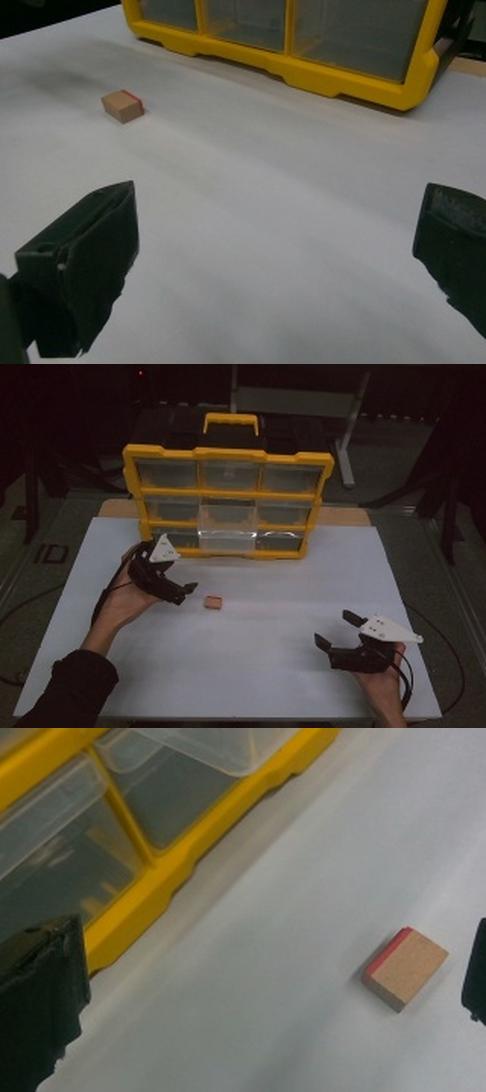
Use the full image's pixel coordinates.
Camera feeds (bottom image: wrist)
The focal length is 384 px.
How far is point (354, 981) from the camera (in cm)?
20.0
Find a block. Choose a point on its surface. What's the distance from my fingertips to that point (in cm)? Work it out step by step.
Where the fingertips would meet: at (272, 941), depth ~ 11.4 cm
Block: at (404, 967), depth ~ 18.4 cm
Forward = object depth - fingertip depth = 18.4 - 11.4 = 7.0 cm
Right of the fingertips ~ 7.0 cm
Down from the fingertips ~ 1.7 cm
Straight-line distance = sqrt(forward**2 + right**2 + down**2) = sqrt(7.0**2 + 7.0**2 + 1.7**2) = 10.0 cm
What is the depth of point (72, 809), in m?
0.156
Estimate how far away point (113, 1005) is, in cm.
21.6
